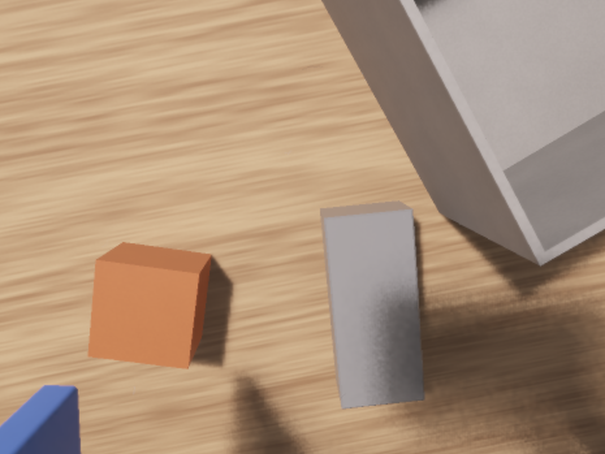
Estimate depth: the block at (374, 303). 17.6 centimetres
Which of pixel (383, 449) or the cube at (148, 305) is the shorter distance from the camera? the cube at (148, 305)
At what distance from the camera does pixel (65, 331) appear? 19.9 centimetres
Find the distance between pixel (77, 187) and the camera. 19.2 centimetres
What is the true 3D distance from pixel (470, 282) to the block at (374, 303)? 4.2 centimetres
